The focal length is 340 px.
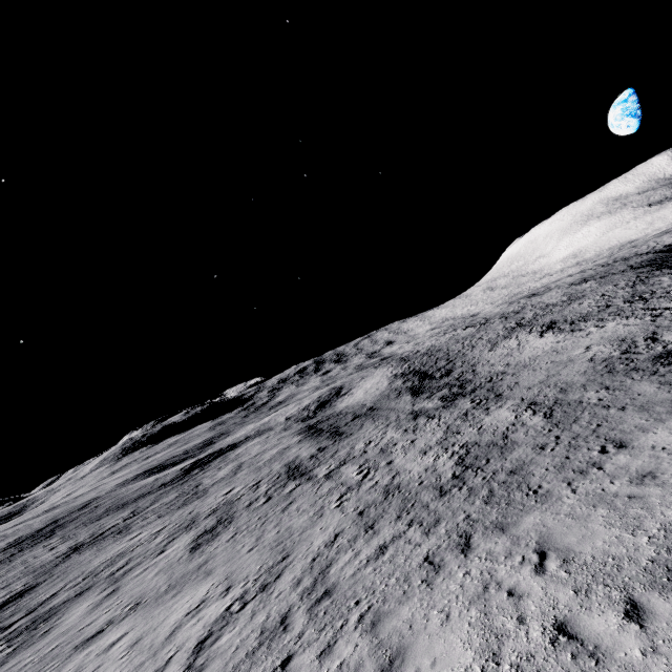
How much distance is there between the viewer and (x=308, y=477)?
24.2 m

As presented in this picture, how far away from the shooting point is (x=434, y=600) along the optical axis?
734 centimetres

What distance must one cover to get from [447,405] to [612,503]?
20.7 meters

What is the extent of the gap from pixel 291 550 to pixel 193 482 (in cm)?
3112

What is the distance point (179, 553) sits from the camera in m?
19.6

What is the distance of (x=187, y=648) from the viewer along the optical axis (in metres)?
9.94

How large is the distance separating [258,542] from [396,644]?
11.7 metres

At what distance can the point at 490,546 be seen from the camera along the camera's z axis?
8469mm

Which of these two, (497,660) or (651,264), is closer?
(497,660)

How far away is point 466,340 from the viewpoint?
6062 cm

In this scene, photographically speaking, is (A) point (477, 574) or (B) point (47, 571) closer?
(A) point (477, 574)

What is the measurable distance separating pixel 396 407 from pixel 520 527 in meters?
28.6

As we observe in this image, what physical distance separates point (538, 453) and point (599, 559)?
747 cm

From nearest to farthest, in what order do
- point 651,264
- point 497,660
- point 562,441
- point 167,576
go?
1. point 497,660
2. point 562,441
3. point 167,576
4. point 651,264

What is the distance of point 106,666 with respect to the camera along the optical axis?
11.0 meters

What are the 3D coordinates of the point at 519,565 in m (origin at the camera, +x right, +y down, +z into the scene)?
(3.96, 4.96, 7.26)

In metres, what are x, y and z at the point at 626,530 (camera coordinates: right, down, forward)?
(5.97, 4.01, 6.91)

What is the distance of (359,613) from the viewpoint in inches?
316

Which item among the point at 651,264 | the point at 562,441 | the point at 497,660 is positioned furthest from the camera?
the point at 651,264

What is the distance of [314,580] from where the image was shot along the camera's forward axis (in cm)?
1068

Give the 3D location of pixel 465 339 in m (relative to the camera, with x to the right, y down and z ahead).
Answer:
(23.99, 0.68, 62.16)

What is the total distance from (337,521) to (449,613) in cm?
871

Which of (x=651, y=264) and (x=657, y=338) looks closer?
(x=657, y=338)
